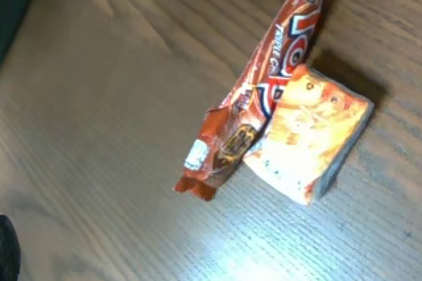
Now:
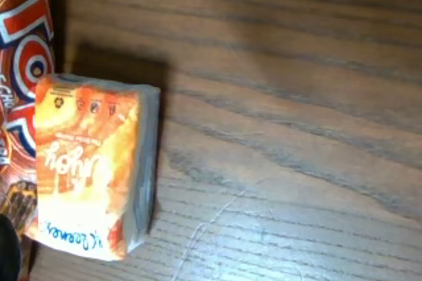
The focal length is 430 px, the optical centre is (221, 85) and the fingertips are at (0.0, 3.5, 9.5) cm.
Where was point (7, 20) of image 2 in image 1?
[299, 20]
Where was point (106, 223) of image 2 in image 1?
[309, 177]
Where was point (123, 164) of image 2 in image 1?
[337, 144]
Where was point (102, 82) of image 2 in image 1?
[339, 84]
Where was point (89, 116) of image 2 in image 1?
[327, 104]
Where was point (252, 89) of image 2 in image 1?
out of view
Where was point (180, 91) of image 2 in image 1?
[387, 112]
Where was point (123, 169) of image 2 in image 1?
[335, 147]
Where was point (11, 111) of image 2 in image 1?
[267, 77]
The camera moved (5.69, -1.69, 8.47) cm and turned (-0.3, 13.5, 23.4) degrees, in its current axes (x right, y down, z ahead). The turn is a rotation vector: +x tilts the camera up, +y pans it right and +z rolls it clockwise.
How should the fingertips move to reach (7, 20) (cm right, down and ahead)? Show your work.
In image 1: (299, 20)
Lens distortion: small
With the camera's turn undone = (299, 20) rotated by (0.3, -13.5, -23.4) degrees = (167, 13)
Shift in x = 167 - 7 = 160 px
Pixels from centre = 167 - 221 = -54 px
Depth = (focal length * move right - pixels from centre * move ahead) / shift = (430 * 5.69 - (-54) * 8.47) / 160 = (2446.7 - (-457.38)) / 160 = 2904.08 / 160 = 18.2 cm
Right of the camera = (x - centre x) * depth / focal length = (7 - 221) * 18.2 / 430 = -9.1 cm
Down from the camera = (y - centre y) * depth / focal length = (20 - 85) * 18.2 / 430 = -2.8 cm
From the fingertips = (right, down, depth) - fingertips = (-9.1, -2.8, 18.2) - (0.0, 3.5, 9.5) = (-9.1, -6.3, 8.7) cm
If I closed now, would that point be between the fingertips? no
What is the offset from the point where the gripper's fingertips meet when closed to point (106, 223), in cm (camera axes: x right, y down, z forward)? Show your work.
In image 1: (309, 177)
Lens distortion: small
With the camera's turn undone = (309, 177) rotated by (0.3, -13.5, -23.4) degrees = (237, 151)
Shift in x = 237 - 106 = 131 px
Pixels from centre = 237 - 221 = 16 px
Depth = (focal length * move right - pixels from centre * move ahead) / shift = (430 * 5.69 - 16 * 8.47) / 131 = (2446.7 - 135.52) / 131 = 2311.18 / 131 = 17.6 cm
Right of the camera = (x - centre x) * depth / focal length = (106 - 221) * 17.6 / 430 = -4.7 cm
Down from the camera = (y - centre y) * depth / focal length = (223 - 85) * 17.6 / 430 = 5.6 cm
From the fingertips = (right, down, depth) - fingertips = (-4.7, 5.6, 17.6) - (0.0, 3.5, 9.5) = (-4.7, 2.1, 8.1) cm
If I closed now, would that point be between the fingertips? no
